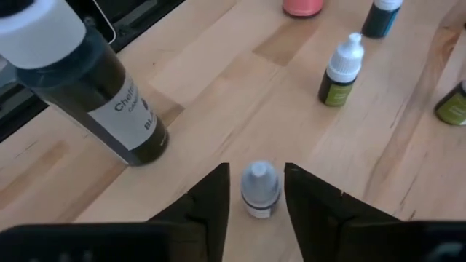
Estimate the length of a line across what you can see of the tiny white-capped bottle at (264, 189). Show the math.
True span ≈ 1.6 cm
Edge pixels: (241, 191), (280, 188)
Span in the image = sqrt((280 - 241)^2 + (191 - 188)^2) = 39 px
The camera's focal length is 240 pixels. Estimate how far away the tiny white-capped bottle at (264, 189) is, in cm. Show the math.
Distance from the camera = focal length * true span / span in the image = 240 * 1.6 / 39 = 9.8 cm
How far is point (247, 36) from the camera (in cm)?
20.0
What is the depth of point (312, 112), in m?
0.15
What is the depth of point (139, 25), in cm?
21.9
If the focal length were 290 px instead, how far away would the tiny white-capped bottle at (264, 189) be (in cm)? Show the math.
Distance from the camera = focal length * true span / span in the image = 290 * 1.6 / 39 = 11.9 cm
